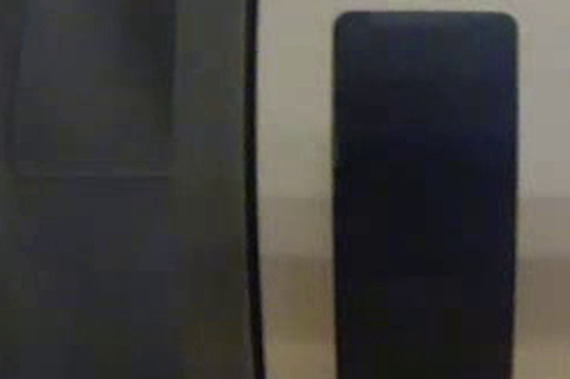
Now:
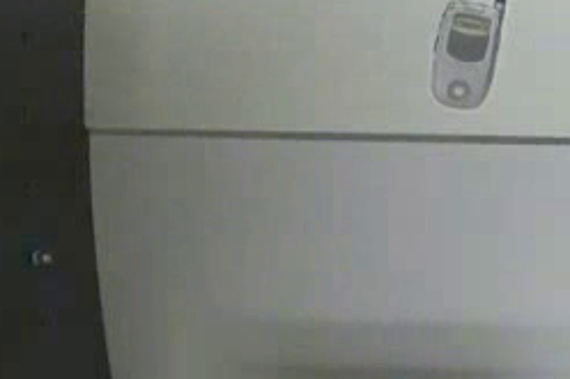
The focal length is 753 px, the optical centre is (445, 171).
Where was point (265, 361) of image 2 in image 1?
hidden
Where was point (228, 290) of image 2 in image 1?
hidden
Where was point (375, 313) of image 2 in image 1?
hidden
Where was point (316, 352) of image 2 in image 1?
hidden
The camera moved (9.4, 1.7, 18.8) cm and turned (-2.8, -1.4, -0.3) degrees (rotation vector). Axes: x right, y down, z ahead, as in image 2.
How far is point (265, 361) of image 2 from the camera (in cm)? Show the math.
Match in image 1: hidden, so can't triangulate
Depth by eye ~ 30.1 cm
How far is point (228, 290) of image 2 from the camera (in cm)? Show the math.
Match in image 1: hidden, so can't triangulate
Depth by eye ~ 29.7 cm
